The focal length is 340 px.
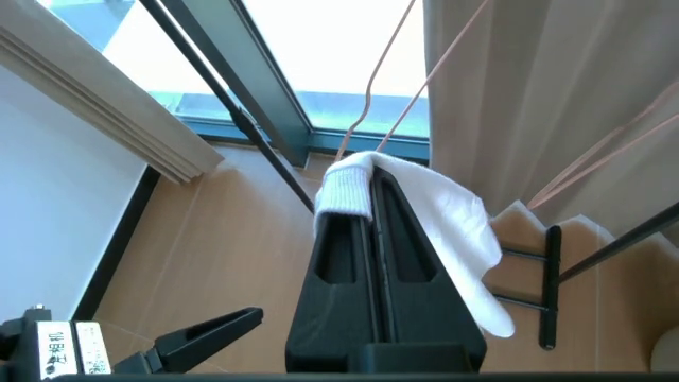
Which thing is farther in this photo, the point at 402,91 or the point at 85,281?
the point at 85,281

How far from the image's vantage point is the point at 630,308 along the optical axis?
1064 millimetres

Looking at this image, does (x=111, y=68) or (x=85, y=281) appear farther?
(x=85, y=281)

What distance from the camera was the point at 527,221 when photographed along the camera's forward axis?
123.3 centimetres

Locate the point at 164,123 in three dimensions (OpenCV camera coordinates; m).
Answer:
(-0.681, -0.272, 1.347)

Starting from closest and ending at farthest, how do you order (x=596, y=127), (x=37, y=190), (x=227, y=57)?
(x=596, y=127), (x=227, y=57), (x=37, y=190)

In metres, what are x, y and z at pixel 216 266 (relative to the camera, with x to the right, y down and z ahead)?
(-0.516, 0.313, 1.464)

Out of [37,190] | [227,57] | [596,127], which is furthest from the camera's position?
[37,190]

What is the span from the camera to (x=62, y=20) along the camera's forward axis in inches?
39.66

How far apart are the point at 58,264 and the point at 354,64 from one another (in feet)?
4.558

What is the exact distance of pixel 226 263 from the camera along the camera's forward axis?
1461 millimetres

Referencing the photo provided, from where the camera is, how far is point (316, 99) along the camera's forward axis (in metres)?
1.312

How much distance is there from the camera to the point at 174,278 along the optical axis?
1.491 metres

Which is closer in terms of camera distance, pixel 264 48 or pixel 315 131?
pixel 264 48

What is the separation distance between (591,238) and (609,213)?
0.173 m

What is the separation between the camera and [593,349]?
104.5cm

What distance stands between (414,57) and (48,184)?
1.390 metres

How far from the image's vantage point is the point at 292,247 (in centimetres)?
141.6

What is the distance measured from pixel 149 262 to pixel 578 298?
1688 millimetres

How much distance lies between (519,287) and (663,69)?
0.821m

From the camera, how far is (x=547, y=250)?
1.171 metres

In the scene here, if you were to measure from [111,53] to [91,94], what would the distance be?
0.724 feet

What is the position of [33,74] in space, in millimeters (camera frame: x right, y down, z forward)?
(-965, -374, 1078)
